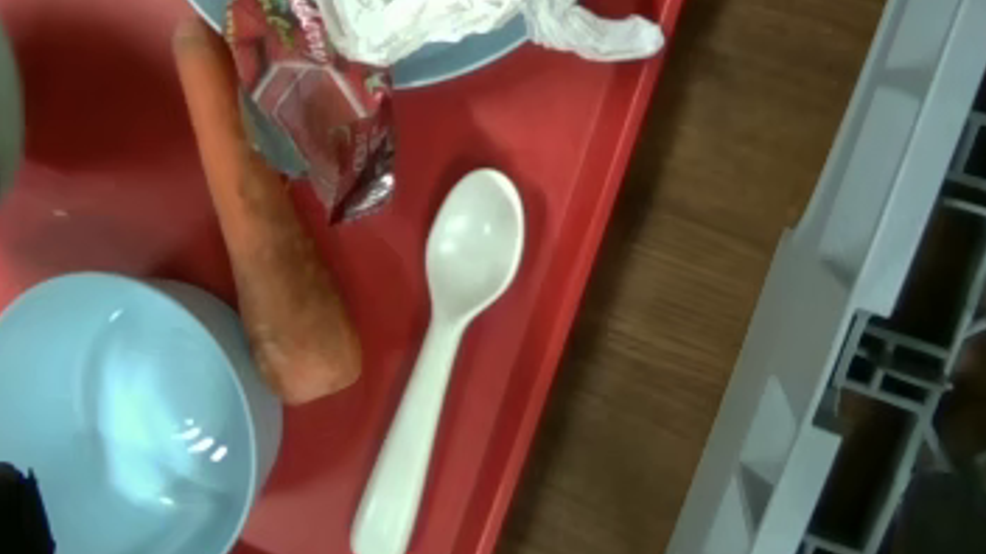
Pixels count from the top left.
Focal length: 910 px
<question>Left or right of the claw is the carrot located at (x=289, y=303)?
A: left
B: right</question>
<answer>A</answer>
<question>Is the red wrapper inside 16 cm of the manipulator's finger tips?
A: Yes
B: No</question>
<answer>B</answer>
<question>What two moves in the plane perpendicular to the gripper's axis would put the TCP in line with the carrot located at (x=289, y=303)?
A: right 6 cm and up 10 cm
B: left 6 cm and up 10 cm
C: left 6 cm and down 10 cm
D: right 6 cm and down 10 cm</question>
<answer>C</answer>
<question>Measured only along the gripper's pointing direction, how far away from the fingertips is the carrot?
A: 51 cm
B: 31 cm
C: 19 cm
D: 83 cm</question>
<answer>C</answer>
